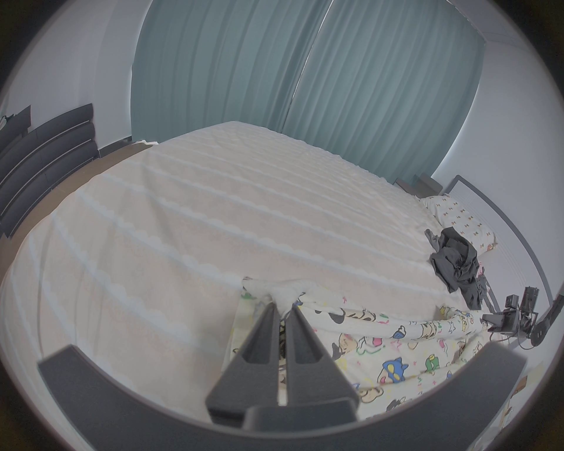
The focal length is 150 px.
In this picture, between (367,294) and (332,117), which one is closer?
(367,294)

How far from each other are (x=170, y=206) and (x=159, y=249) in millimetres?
89

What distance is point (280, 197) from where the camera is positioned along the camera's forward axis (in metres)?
0.335

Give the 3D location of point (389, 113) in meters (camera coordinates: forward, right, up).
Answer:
(0.926, 0.913, 0.947)

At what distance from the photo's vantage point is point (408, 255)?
0.339 meters

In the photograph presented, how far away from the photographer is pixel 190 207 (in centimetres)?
23.1

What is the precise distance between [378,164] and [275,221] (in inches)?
57.81

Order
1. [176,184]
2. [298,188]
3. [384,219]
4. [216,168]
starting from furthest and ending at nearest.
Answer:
1. [384,219]
2. [298,188]
3. [216,168]
4. [176,184]

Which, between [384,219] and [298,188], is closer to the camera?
[298,188]

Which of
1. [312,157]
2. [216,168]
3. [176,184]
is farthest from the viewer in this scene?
[312,157]

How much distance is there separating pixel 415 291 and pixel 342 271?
203 mm

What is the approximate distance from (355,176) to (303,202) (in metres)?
0.519

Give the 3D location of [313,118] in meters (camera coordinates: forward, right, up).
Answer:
(1.057, 0.263, 0.861)

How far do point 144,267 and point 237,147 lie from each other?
486 millimetres

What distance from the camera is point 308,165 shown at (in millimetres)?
578

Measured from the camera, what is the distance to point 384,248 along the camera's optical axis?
0.323 meters

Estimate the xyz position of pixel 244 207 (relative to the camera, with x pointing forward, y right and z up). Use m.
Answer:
(0.274, -0.067, 0.033)

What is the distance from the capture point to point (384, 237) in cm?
36.2

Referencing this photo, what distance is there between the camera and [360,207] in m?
0.447

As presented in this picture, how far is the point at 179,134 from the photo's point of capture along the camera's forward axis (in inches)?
47.29

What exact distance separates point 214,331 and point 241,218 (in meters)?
0.172

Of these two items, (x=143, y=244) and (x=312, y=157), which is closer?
(x=143, y=244)

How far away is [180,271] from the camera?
154 millimetres
